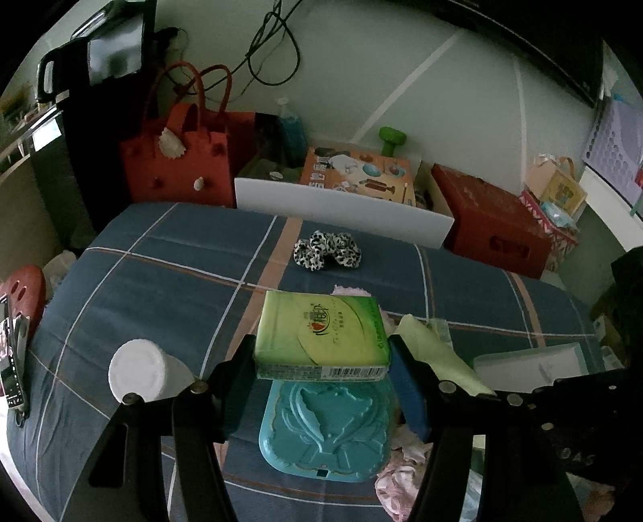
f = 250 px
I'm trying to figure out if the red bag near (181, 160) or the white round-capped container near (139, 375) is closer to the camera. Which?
white round-capped container

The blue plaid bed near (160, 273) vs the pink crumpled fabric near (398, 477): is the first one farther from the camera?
Yes.

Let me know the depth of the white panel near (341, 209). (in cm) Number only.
41.3

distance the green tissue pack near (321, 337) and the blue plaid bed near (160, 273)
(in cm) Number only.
27.3

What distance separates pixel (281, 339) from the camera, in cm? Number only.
10.9

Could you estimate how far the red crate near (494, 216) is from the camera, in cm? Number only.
43.5

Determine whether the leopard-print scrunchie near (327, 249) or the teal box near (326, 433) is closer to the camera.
teal box

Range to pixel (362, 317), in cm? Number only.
12.4

